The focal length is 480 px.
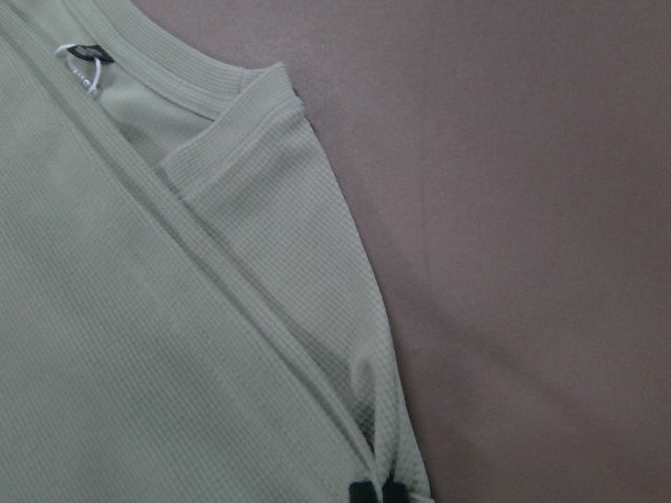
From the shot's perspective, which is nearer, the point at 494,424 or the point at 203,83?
the point at 494,424

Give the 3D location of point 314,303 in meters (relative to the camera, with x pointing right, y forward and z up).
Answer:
(-0.009, 0.180, -0.020)

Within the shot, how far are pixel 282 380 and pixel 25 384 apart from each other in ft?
0.346

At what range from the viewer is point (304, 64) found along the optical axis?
0.686 ft

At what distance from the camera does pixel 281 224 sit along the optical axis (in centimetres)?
19.0

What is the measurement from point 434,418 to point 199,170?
13.3cm

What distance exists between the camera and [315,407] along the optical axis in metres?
0.169

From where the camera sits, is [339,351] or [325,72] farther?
[325,72]

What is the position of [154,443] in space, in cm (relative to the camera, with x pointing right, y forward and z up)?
(-6.6, 17.5, -7.0)

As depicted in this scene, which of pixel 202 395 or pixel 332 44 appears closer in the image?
pixel 202 395

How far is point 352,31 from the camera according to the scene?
20.9 cm

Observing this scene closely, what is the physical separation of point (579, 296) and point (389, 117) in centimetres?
9.8

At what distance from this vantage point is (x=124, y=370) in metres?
0.185

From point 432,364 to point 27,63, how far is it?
23.0 centimetres

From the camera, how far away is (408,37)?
0.667ft

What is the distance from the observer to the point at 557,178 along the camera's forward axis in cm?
17.8

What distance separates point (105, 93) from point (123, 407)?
0.139m

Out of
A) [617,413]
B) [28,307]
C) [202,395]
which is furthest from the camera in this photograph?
[28,307]

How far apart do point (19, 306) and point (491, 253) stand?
0.623ft

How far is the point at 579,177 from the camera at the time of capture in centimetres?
17.7

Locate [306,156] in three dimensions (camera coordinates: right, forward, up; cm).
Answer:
(-1.2, 19.4, 3.7)

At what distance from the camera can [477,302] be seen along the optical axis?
172 mm

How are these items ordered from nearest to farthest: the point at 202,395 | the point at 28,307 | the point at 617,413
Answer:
the point at 617,413 < the point at 202,395 < the point at 28,307
